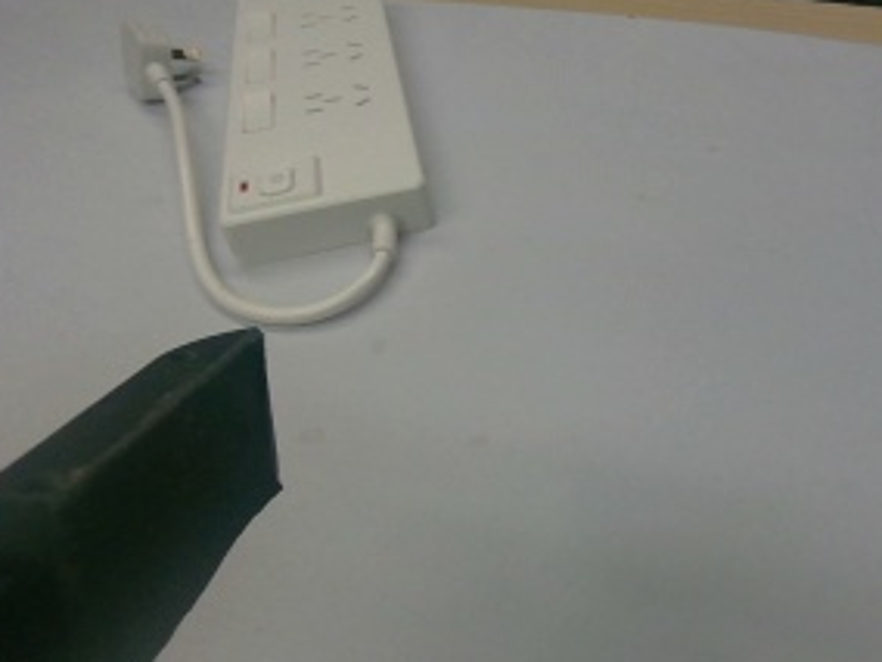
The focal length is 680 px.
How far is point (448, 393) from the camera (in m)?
0.245
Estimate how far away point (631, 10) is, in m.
0.466
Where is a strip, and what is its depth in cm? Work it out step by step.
Position in the image: (318, 113)
Endpoints: (229, 121), (409, 117)
Size in the image = √((409 − 229)² + (121 − 117)²) = 180 px
Actual size ≈ 8.7 cm
Depth = focal length × actual size ÷ size in the image = 680 × 8.7 ÷ 180 = 32.9 cm
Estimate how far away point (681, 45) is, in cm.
39.4
